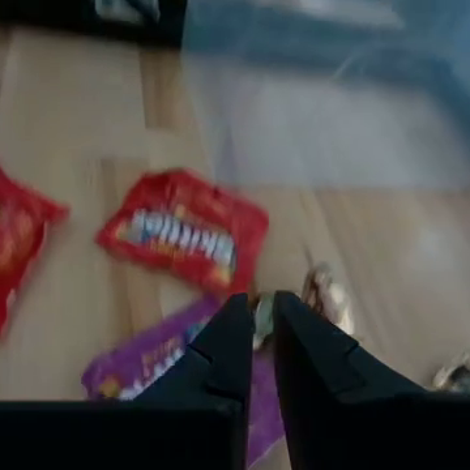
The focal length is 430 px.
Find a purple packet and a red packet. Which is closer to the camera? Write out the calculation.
Purple packet: pixel (125, 370), depth ≈ 17.9 cm
Red packet: pixel (184, 227), depth ≈ 23.0 cm
Comparison: 17.9 < 23.0
Closer to the camera: purple packet
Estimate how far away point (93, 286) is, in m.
0.207
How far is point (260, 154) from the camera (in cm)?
29.8
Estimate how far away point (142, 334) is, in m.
0.194
